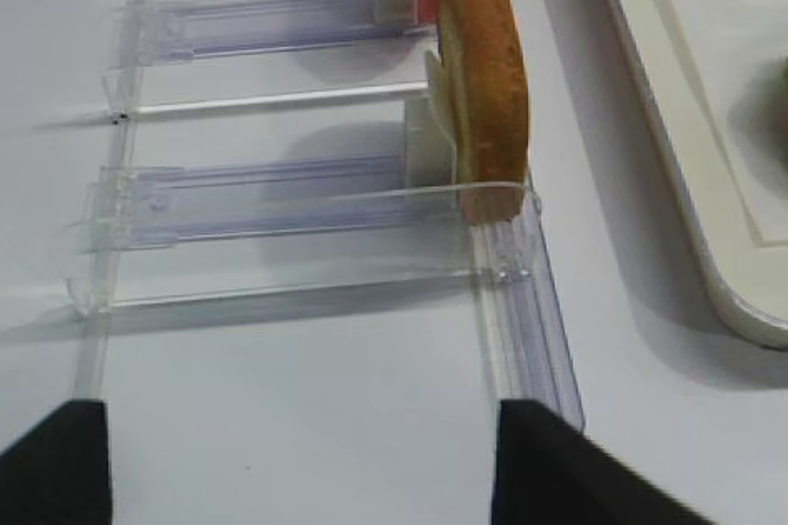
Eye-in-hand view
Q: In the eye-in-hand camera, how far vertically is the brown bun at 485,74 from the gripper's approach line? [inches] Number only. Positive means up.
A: 1.3
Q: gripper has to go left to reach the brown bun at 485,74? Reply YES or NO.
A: NO
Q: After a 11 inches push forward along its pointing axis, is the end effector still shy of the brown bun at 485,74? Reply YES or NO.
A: NO
